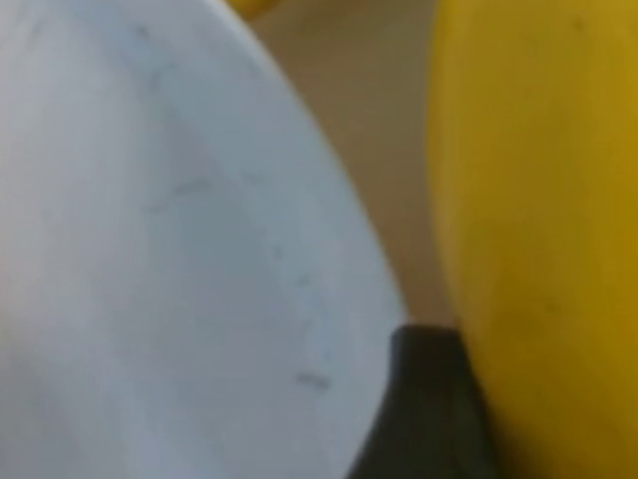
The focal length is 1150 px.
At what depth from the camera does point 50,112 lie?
0.452 feet

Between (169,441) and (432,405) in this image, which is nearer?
(432,405)

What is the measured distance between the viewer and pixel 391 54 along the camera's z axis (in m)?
0.130

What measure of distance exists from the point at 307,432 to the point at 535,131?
0.057 m

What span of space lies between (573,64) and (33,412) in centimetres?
8.2

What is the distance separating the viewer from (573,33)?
9.5 cm

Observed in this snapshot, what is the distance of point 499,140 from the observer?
0.324ft

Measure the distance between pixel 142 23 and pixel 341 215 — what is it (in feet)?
0.105

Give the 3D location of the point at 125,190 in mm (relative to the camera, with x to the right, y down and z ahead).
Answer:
(-23, -6, 138)

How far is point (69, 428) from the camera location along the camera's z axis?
14.4 centimetres

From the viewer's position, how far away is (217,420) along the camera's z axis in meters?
0.141

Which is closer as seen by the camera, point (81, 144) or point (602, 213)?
point (602, 213)

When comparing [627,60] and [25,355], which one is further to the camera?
[25,355]

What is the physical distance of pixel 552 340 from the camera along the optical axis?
0.094 meters

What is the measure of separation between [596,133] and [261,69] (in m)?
0.049

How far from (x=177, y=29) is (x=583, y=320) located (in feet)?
0.206

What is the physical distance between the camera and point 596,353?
0.297 feet

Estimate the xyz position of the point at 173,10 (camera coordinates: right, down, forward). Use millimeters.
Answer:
(-17, -26, 131)

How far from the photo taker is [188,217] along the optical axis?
138 mm

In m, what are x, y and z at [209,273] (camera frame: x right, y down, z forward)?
(-0.013, 0.004, 0.139)
